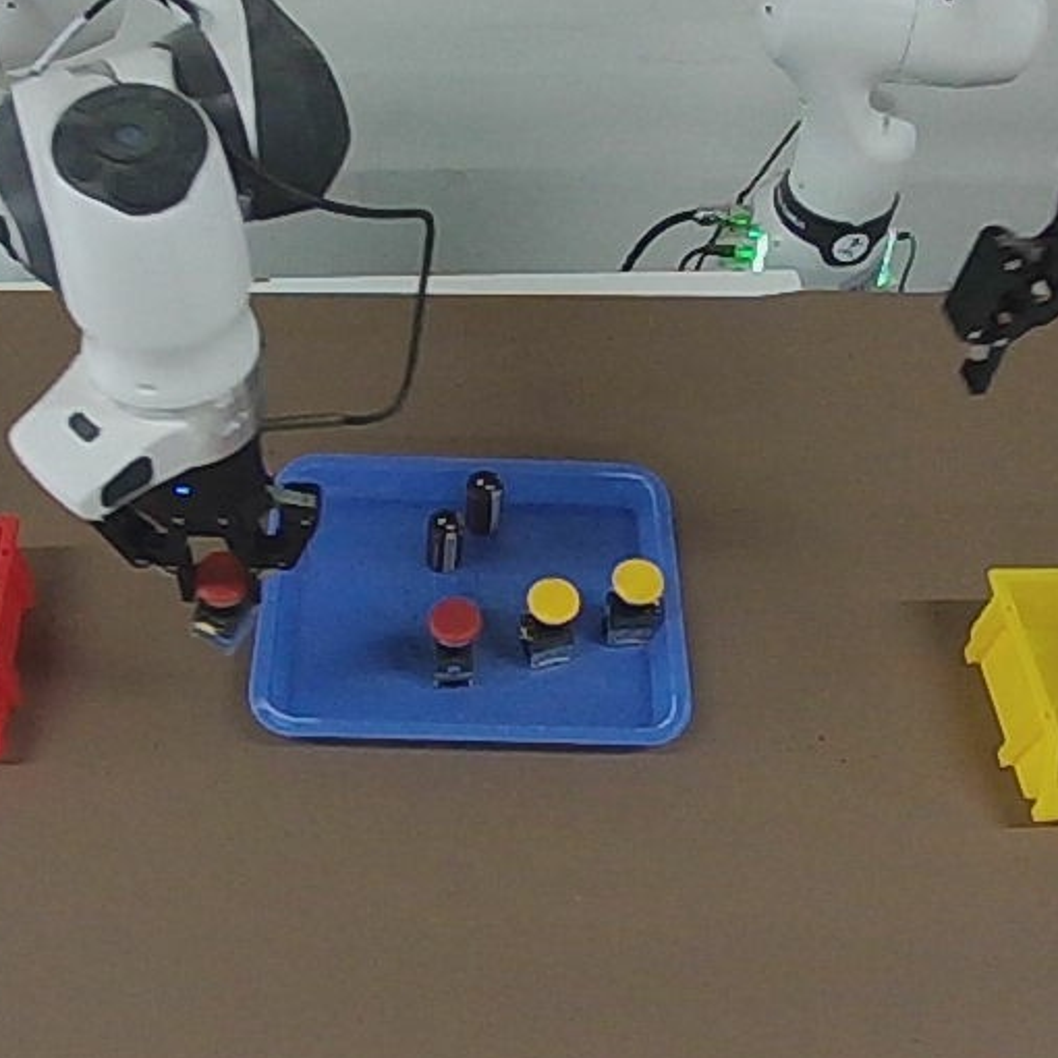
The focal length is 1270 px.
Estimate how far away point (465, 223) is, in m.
1.988
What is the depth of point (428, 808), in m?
0.932
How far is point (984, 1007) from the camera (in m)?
0.856
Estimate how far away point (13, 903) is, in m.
0.886
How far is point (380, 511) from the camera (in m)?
1.084
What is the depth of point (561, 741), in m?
0.960
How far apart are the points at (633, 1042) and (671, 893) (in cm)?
10.7
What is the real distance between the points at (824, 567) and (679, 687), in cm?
19.2
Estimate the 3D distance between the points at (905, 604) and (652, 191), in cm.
108.3
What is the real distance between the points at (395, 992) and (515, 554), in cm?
37.2
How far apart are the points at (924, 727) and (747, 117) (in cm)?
115.9
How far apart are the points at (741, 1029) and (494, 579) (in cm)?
38.8
